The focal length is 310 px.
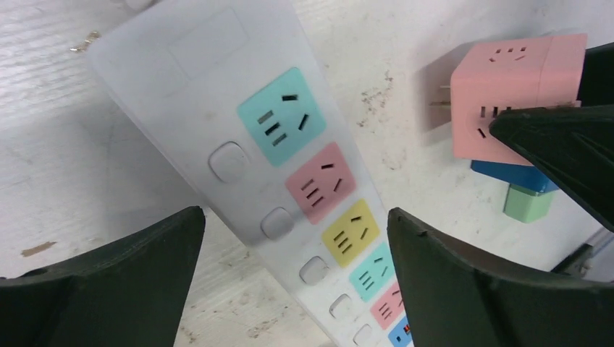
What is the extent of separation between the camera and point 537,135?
0.161 metres

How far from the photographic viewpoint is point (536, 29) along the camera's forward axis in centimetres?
25.6

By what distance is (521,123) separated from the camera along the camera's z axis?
163 millimetres

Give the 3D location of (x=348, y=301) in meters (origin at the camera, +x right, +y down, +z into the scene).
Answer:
(0.028, 0.080, 0.202)

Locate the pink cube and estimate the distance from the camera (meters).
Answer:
[507,87], 0.170 meters

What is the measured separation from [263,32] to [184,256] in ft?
0.312

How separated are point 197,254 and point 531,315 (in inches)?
4.93

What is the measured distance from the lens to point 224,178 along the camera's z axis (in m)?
0.134

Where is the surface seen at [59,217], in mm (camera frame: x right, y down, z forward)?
(-109, 18, 137)

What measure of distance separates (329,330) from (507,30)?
0.257 metres

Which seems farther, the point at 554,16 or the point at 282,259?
the point at 554,16

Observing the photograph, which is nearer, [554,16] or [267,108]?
[267,108]

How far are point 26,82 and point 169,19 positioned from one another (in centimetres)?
6.3

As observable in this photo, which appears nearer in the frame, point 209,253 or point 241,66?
point 241,66

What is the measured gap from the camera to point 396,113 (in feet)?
0.696

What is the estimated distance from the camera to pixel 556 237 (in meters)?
0.430

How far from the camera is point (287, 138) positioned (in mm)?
144

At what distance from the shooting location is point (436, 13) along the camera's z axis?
201 millimetres
